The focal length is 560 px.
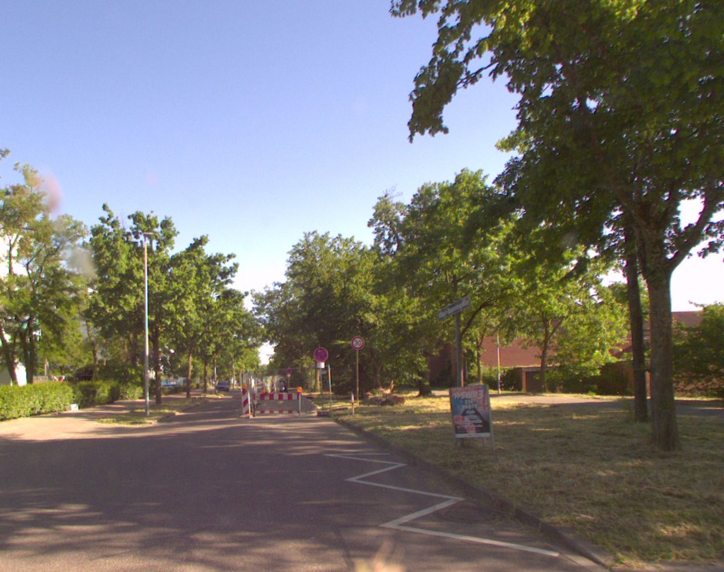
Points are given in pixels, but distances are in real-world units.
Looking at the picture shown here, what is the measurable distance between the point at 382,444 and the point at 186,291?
1941cm

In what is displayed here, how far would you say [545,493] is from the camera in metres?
6.58

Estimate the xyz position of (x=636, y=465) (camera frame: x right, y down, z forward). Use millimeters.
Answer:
(3504, 2392, 8084)

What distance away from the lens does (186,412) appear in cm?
2942

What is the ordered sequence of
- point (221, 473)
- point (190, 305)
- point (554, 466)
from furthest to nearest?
1. point (190, 305)
2. point (221, 473)
3. point (554, 466)

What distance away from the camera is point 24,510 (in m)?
5.97

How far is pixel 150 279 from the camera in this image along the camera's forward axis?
97.7 feet

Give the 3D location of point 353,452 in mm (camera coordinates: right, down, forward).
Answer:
(-210, 3386, 11434)

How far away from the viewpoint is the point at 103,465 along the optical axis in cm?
963

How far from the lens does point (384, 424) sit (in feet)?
51.0

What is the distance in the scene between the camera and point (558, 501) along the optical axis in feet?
20.8

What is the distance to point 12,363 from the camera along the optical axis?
3303 centimetres

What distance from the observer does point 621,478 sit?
7.48m

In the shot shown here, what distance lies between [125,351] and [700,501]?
46919 millimetres

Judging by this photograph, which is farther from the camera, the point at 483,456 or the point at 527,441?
the point at 527,441

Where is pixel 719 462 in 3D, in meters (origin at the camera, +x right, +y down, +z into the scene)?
(4.55, 2.36, 8.28)

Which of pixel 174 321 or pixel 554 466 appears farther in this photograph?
pixel 174 321

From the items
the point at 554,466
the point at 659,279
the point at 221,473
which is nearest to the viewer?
the point at 554,466

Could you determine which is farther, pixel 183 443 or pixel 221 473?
pixel 183 443

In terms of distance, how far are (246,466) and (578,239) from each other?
26.3 feet

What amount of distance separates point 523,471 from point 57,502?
630 centimetres

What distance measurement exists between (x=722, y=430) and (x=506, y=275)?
17.3m

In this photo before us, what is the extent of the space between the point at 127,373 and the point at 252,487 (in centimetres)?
4112
